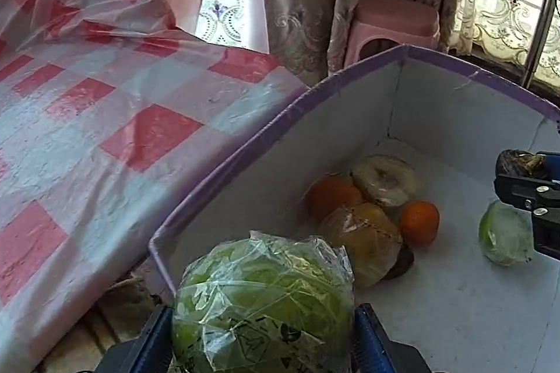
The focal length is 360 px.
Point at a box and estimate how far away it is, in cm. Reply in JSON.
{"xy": [402, 55], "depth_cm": 30.1}
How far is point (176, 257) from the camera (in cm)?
18.6
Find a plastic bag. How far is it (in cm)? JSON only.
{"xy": [263, 317], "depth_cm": 9.0}
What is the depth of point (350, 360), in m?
0.105
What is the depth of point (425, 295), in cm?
26.5
